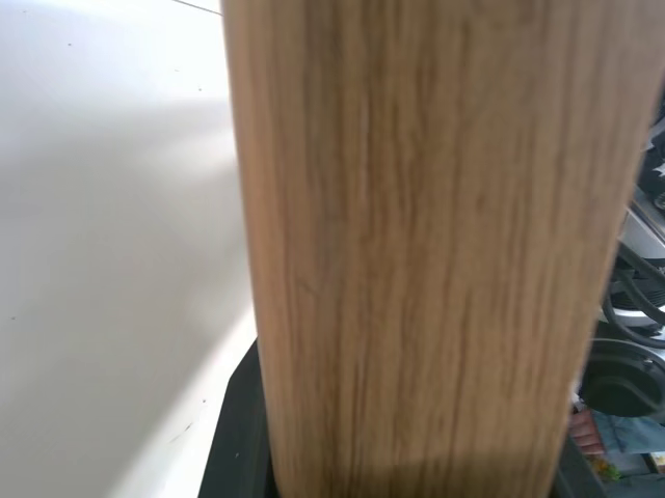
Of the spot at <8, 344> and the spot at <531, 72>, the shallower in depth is the spot at <531, 72>.
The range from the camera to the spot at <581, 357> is 58 millimeters.
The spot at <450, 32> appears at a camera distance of 44 millimeters.
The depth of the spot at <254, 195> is 53 millimeters.
